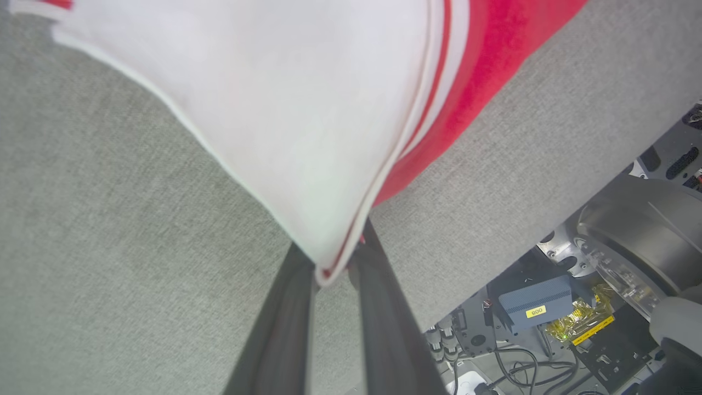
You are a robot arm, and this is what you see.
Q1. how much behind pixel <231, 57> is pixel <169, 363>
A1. The distance from the camera to pixel <169, 363> exceeds that to pixel <231, 57> by 6.2 centimetres.

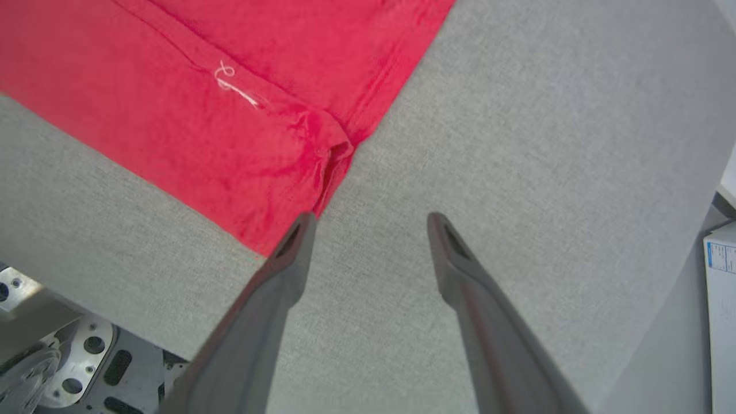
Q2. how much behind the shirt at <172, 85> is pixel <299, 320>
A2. The distance from the camera to pixel <299, 320> exceeds that to the shirt at <172, 85> by 3.7 centimetres.

